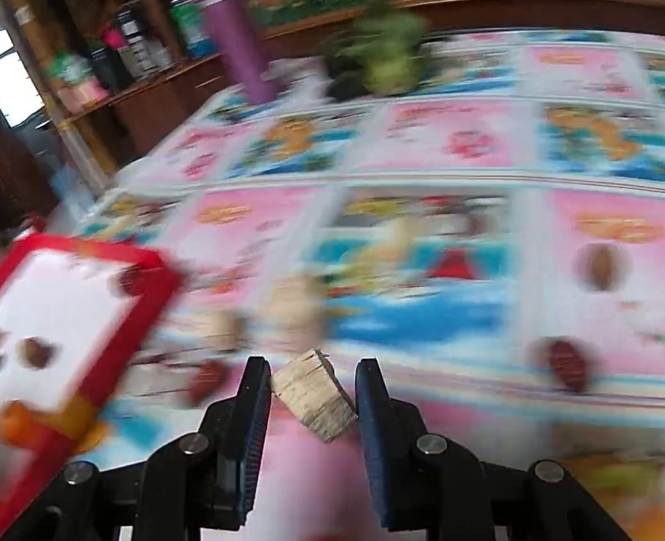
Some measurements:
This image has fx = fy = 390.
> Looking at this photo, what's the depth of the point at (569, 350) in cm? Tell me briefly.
From the viewpoint of this photo, the point at (569, 350) is 15.0 centimeters away.
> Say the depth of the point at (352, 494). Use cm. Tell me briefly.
The point at (352, 494) has a depth from the camera of 13.7 centimeters.
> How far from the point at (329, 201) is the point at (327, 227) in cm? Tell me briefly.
Taking depth into account, the point at (327, 227) and the point at (329, 201) are 3.0 centimeters apart.
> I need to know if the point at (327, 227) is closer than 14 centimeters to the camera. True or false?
false
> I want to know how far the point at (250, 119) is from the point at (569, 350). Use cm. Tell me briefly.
Measured point to point, the point at (250, 119) and the point at (569, 350) are 44.9 centimeters apart.
